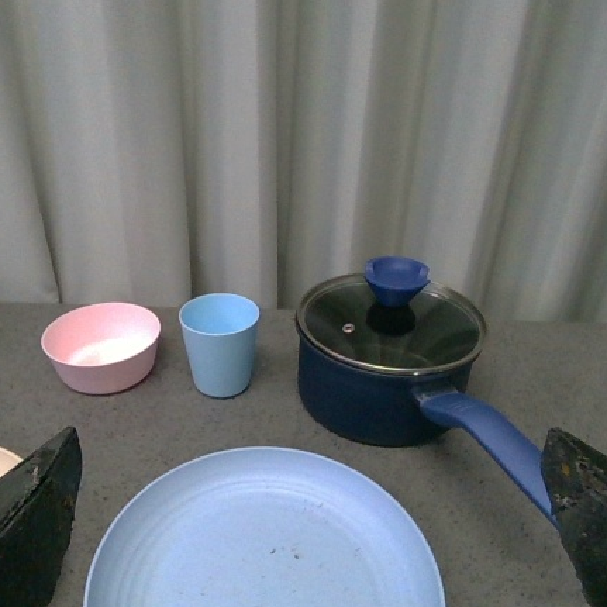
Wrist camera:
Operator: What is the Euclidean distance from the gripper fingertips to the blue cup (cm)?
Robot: 43.7 cm
